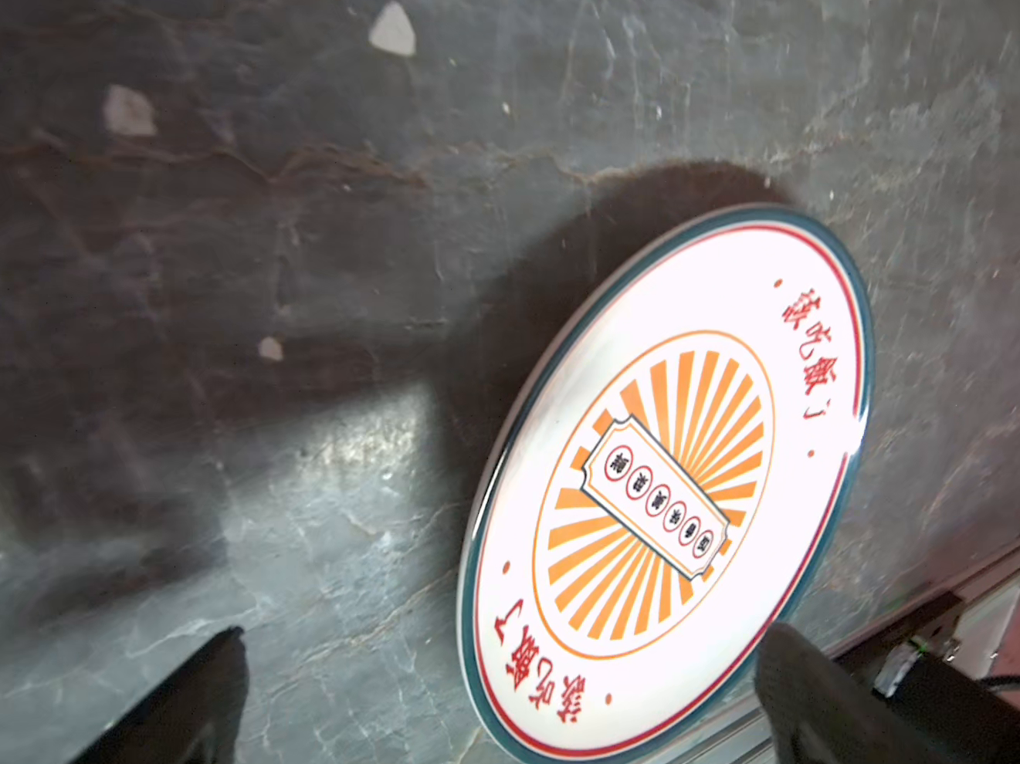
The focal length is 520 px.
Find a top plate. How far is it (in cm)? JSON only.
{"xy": [675, 460], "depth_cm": 17.3}
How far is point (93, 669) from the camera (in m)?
0.105
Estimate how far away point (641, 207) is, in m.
0.145
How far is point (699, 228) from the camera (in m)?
0.134
